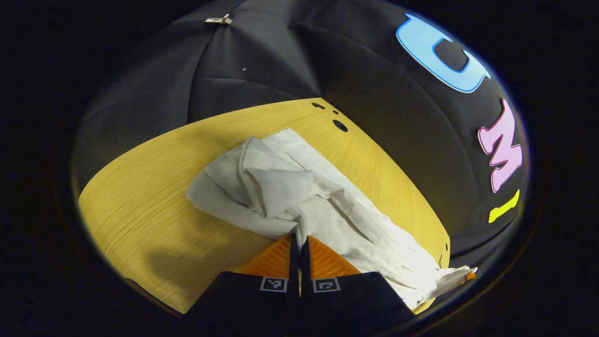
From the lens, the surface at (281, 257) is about 9.0 cm away.
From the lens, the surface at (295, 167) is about 19.3 cm away.
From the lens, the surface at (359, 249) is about 15.2 cm away.
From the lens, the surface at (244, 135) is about 19.0 cm away.
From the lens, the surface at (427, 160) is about 38.5 cm away.
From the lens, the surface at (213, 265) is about 8.3 cm away.
